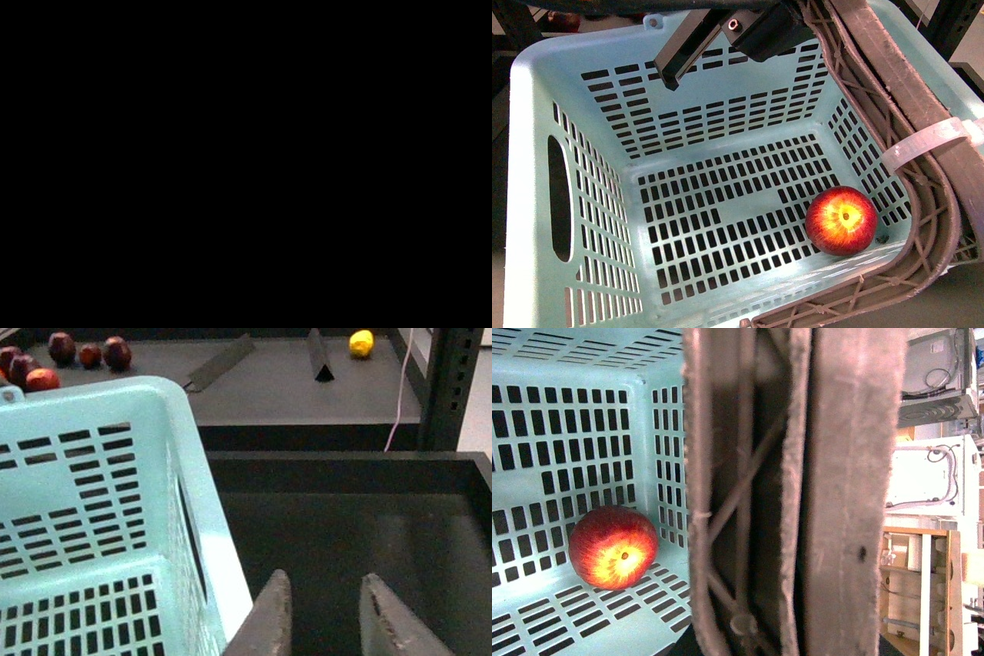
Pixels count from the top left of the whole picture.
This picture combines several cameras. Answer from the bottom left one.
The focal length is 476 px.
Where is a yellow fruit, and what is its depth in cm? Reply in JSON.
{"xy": [363, 341], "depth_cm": 131.1}
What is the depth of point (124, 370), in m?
1.32
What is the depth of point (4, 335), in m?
1.38
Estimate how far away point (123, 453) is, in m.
0.40
